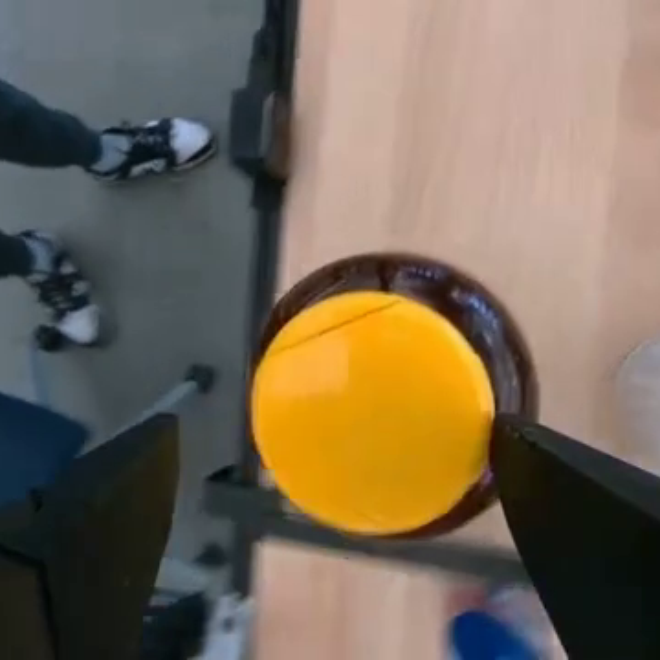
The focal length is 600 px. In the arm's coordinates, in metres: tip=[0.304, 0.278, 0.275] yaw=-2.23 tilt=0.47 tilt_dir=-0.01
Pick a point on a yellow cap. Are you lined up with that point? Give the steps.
Yellow cap: at (373, 393)
Going straight down, the gripper lands at: (346, 432)
Error right in the picture: about 0.005 m
Error up in the picture: about 0.008 m
Picture right, in the arm's axes = (cos(yaw), sin(yaw)) = (cos(-2.23), sin(-2.23)) = (-0.612, -0.790)
Picture up, in the arm's axes = (-sin(yaw), cos(yaw)) = (0.790, -0.612)
Move = error right * picture right + error up * picture up = 0.005 * (-0.612, -0.790) + 0.008 * (0.790, -0.612) = (0.003, -0.009) m
New position = tip + move = (0.304, 0.278) + (0.003, -0.009) = (0.307, 0.269) m
Length of the move = sqrt(0.003^2 + (-0.009)^2) = 0.009 m
Lined up (within 0.02 m)? 0.009 < 0.02, so yes
